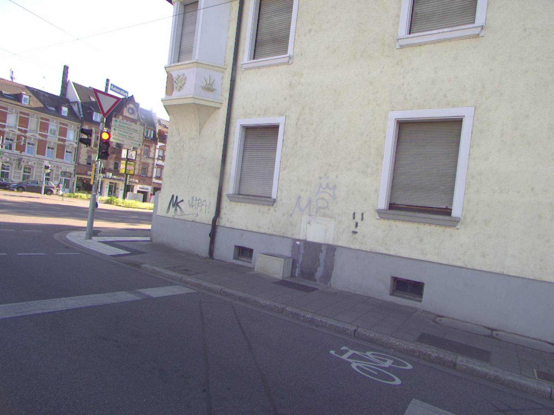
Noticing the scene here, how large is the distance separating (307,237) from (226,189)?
2727mm

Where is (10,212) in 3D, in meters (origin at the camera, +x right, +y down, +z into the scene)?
(-11.44, 0.23, 15.39)

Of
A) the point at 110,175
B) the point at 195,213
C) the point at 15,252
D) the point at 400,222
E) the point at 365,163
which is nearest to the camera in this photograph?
the point at 400,222

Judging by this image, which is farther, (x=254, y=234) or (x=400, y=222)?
(x=254, y=234)

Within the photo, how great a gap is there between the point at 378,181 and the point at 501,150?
216 cm

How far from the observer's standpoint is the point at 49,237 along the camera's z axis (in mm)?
10198

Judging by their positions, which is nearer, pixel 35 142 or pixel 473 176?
pixel 473 176

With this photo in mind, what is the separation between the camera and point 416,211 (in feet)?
21.3

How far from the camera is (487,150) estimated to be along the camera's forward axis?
226 inches

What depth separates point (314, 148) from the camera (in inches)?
302

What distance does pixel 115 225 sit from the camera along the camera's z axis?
16.2 metres

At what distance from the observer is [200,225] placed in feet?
31.0

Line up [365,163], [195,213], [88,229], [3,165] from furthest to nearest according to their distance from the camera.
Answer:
[3,165], [88,229], [195,213], [365,163]

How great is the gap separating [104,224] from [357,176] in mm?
13134

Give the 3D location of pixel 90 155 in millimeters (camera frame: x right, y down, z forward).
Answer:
(-30574, -8241, 58294)

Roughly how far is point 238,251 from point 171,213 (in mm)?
2724

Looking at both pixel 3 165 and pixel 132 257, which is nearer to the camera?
pixel 132 257

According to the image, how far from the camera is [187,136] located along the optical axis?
1010cm

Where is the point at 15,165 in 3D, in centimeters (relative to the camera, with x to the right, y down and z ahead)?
(-3650, -558, 5014)

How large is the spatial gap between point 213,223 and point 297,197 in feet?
8.14

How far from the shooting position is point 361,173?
23.0ft

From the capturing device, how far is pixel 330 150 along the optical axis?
744 centimetres

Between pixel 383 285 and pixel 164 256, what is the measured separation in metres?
5.38
